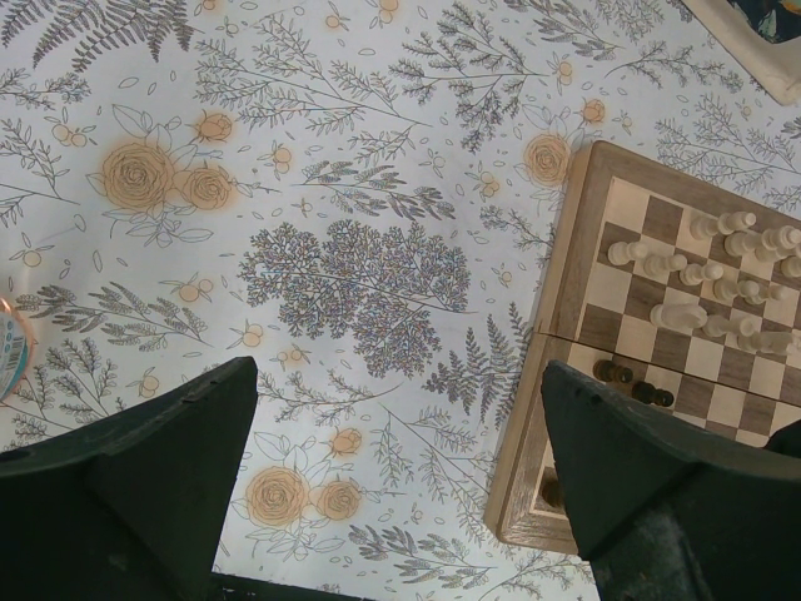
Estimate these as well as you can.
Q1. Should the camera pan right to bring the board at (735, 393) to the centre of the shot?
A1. Yes

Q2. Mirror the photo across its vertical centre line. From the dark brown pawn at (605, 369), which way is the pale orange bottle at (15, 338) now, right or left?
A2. Right

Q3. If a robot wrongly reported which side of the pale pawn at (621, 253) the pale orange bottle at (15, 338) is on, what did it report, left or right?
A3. Right

